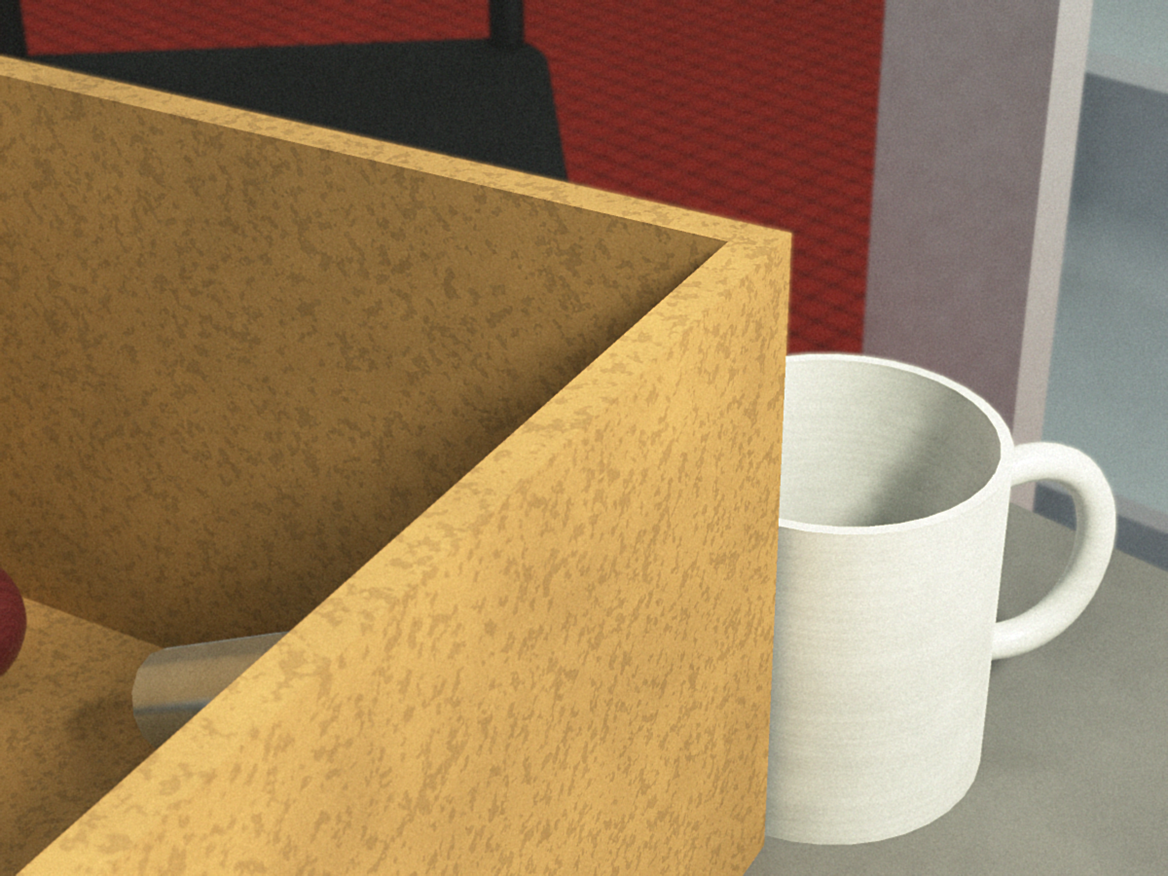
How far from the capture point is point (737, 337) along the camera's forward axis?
43.5cm

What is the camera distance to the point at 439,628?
0.351 meters

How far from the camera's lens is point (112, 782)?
1.818ft

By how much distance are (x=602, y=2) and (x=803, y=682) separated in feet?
8.687

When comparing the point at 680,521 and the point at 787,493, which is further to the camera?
the point at 787,493

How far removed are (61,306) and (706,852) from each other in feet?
0.719

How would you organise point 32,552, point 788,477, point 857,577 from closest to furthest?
point 857,577 → point 788,477 → point 32,552

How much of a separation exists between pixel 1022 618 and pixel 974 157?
1.804ft

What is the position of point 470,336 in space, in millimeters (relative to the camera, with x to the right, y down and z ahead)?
(-26, -23, 492)

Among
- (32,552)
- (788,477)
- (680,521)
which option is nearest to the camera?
(680,521)

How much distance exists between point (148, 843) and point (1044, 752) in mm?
331

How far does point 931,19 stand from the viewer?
118.3cm

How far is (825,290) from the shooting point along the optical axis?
2.292 metres

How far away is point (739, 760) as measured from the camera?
19.77 inches

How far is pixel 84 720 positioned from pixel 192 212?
0.489ft

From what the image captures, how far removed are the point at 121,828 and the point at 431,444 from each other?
0.231m

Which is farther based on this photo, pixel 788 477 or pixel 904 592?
pixel 788 477

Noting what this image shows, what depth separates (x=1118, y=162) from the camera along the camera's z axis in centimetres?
157.3

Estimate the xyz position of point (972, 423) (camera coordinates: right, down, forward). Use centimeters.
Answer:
(9.9, -0.4, 54.1)

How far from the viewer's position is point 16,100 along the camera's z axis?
1.739ft

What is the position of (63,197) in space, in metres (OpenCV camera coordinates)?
(-0.131, -0.061, 0.538)

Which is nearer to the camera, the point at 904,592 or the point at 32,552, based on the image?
the point at 904,592

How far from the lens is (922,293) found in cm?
123.4
